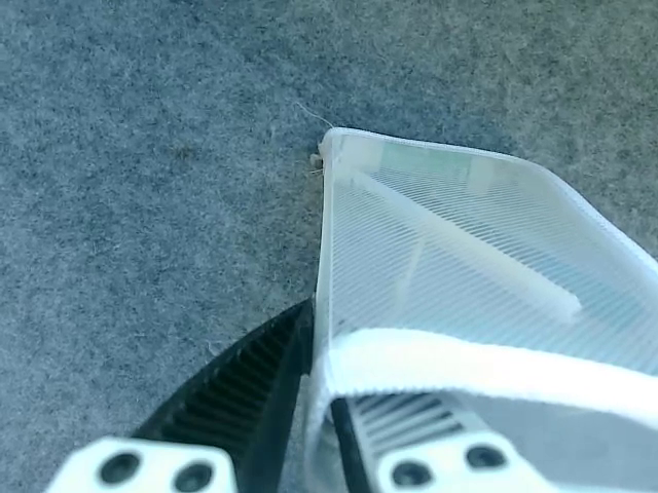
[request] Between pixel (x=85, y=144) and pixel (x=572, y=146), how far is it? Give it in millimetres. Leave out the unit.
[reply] 278
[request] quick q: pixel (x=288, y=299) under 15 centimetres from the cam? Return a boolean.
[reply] false
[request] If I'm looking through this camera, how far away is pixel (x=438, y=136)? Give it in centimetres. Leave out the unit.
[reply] 26.8
